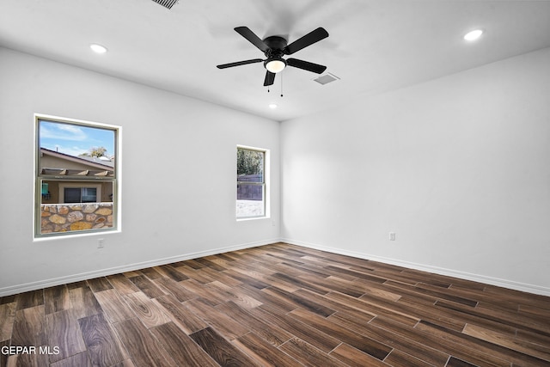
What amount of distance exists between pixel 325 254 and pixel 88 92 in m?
4.56

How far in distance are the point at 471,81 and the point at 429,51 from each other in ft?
3.16

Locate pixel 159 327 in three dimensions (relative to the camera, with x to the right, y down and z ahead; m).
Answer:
(-1.03, 1.28, 2.30)

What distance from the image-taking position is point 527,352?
6.39 feet

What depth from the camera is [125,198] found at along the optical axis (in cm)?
384

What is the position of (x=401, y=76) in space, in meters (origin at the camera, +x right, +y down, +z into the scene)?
(1.83, -1.55, 3.74)

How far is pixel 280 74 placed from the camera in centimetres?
367

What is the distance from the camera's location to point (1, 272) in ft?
9.62

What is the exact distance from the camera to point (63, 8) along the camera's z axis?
237 centimetres

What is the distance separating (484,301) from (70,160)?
17.6 feet

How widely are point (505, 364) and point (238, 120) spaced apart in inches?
195

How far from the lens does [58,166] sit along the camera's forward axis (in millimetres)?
3422

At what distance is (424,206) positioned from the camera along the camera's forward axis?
3.92m

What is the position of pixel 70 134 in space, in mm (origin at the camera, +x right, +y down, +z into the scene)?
(-2785, -668, 3523)

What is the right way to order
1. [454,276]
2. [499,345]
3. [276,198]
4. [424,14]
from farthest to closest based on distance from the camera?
[276,198] → [454,276] → [424,14] → [499,345]

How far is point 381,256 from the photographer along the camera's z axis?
4383mm

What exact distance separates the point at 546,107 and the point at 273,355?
4022 millimetres

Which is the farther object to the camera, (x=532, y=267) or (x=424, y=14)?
(x=532, y=267)

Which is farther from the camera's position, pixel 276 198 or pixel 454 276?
pixel 276 198

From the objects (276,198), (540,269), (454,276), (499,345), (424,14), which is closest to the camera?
(499,345)

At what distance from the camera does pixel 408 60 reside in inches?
130

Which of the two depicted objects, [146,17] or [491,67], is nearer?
[146,17]

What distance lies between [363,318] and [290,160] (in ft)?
13.0
